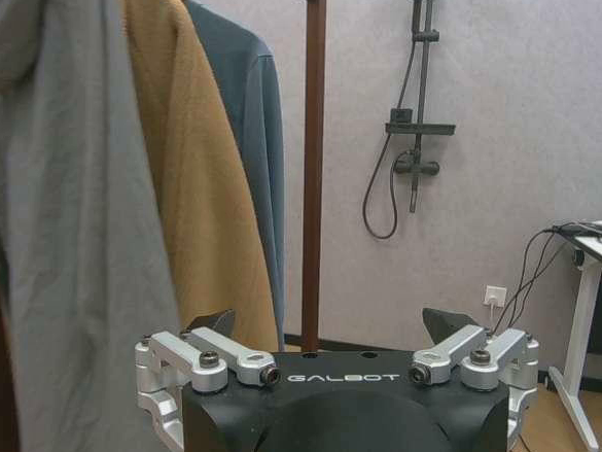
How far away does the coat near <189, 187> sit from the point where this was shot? Approximately 29.1 centimetres.
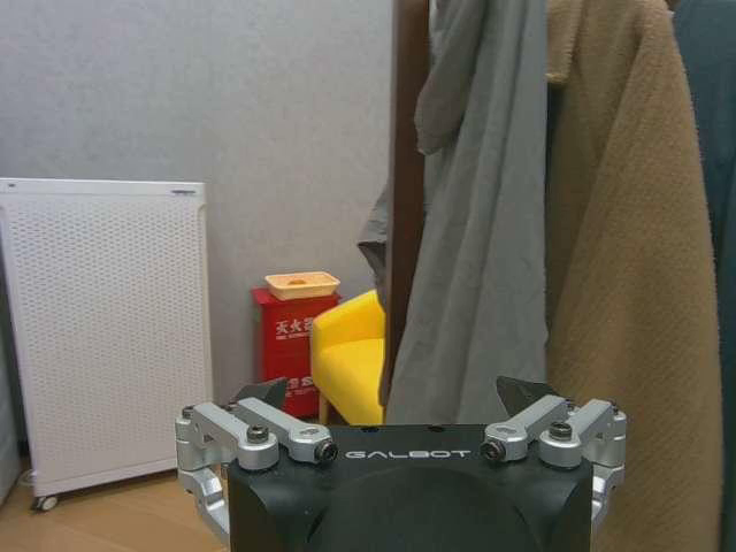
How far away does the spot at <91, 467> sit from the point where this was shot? Approximately 123.4 centimetres.
